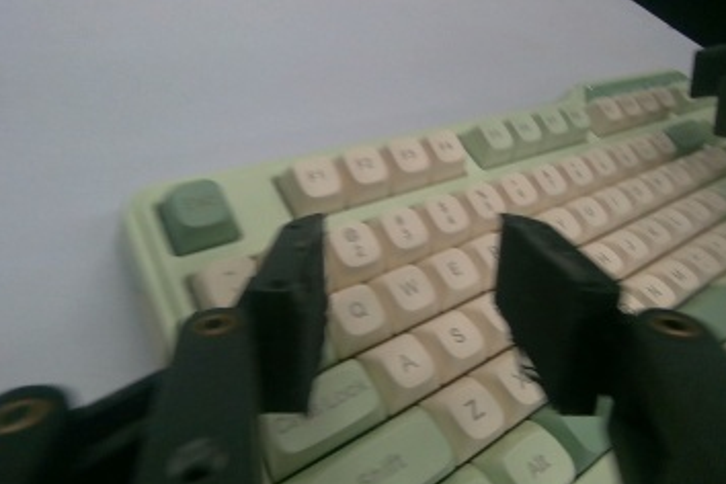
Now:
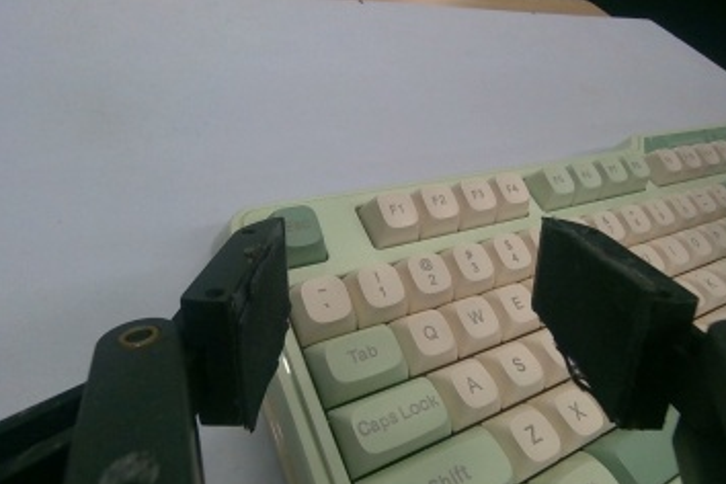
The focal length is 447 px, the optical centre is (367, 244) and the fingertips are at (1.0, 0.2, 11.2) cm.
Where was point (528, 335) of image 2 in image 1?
[467, 302]
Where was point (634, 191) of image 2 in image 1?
[575, 143]
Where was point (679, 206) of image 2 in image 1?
[621, 155]
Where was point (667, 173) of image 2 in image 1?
[607, 122]
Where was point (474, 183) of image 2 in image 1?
[403, 143]
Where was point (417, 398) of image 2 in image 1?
[343, 385]
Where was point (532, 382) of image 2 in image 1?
[472, 353]
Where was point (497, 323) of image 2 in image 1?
[433, 292]
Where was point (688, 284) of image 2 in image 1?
[631, 234]
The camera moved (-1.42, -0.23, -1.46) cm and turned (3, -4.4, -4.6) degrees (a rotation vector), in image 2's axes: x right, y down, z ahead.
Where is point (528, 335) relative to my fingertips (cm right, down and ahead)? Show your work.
Same point in image 1: (467, 302)
Lens distortion: small
With the camera's turn undone = (467, 302) rotated by (-3, 4.4, 4.6) degrees = (499, 337)
Shift in x = 499 - 528 = -29 px
Pixels from centre = 499 - 367 = 132 px
Depth = (focal length · move right - pixels from centre · move ahead) / shift = (447 · (-1.42) - 132 · (-1.46)) / (-29) = (-634.74 - (-192.72)) / (-29) = -442.02 / (-29) = 15.2 cm
Right of the camera = (x - centre x) · depth / focal length = (528 - 367) · 15.2 / 447 = 5.5 cm
Down from the camera = (y - centre y) · depth / focal length = (335 - 244) · 15.2 / 447 = 3.1 cm
From the fingertips = (right, down, depth) - fingertips = (5.5, 3.1, 15.2) - (1.0, 0.2, 11.2) = (4.5, 2.9, 4.0) cm
If I closed now, would that point be between the fingertips? no
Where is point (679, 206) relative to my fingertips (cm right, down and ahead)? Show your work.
Same point in image 1: (621, 155)
Lens distortion: small
With the camera's turn undone = (621, 155) rotated by (-3, 4.4, 4.6) degrees = (672, 198)
Shift in y = 198 - 206 = -8 px, too small to triangulate
Depth by eye ≈ 21.3 cm
Right of the camera ≈ 15.1 cm
Down from the camera ≈ -1.9 cm
From the fingertips = (right, down, depth) - fingertips = (15.1, -1.9, 21.3) - (1.0, 0.2, 11.2) = (14.1, -2.1, 10.1) cm
If I closed now, would that point be between the fingertips? no
